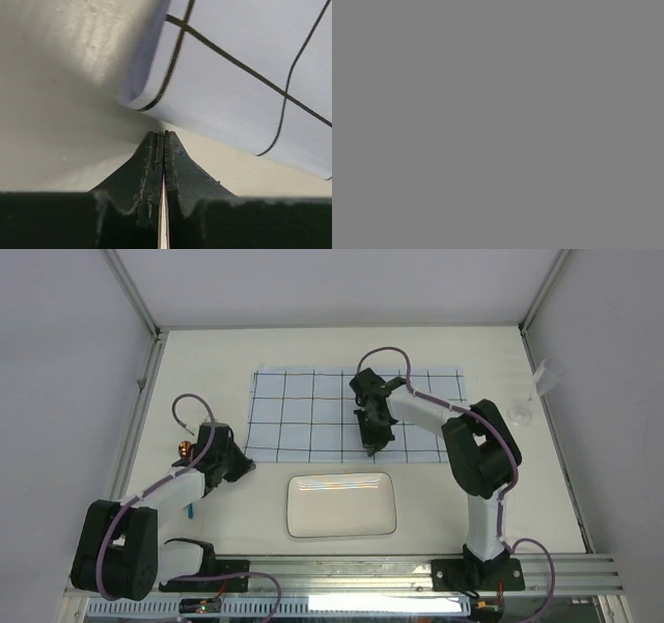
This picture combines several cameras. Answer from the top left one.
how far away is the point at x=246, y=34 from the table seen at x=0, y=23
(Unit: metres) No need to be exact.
0.10

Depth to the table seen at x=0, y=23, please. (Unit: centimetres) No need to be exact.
10

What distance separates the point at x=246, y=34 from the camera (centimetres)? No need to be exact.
15

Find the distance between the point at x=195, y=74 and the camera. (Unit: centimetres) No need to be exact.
14

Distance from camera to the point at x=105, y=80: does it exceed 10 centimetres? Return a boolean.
True

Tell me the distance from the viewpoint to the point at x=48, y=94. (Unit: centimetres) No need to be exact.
12

